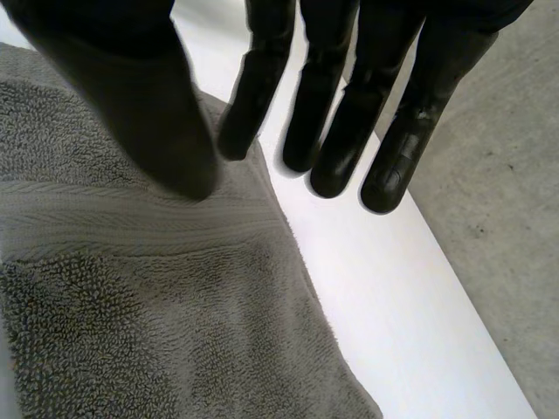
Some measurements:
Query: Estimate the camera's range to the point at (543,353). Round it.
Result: That's 57 centimeters.
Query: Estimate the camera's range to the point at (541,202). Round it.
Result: That's 55 centimeters.
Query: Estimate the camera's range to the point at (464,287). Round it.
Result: That's 63 centimeters.
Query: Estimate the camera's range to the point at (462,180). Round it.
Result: That's 62 centimeters.
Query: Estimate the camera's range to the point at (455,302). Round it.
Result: That's 58 centimeters.
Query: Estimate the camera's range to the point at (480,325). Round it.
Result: That's 60 centimeters.
